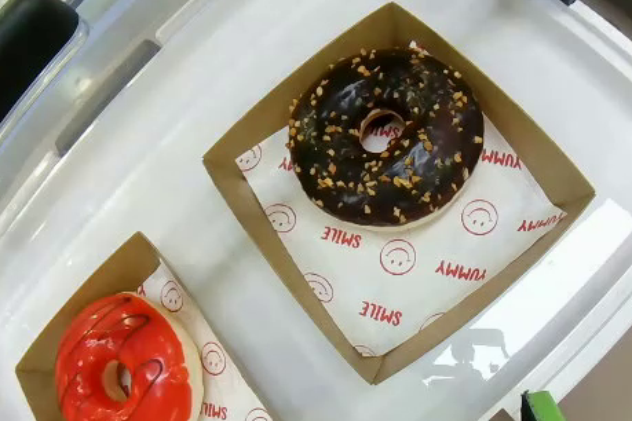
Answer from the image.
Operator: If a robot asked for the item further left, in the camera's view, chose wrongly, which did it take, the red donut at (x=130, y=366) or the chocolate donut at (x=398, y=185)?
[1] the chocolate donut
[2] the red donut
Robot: 1
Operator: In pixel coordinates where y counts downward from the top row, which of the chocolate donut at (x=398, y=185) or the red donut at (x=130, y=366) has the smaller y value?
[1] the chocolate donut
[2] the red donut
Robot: 1
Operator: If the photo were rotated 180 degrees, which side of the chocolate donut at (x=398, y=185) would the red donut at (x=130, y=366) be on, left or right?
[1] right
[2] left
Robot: 1
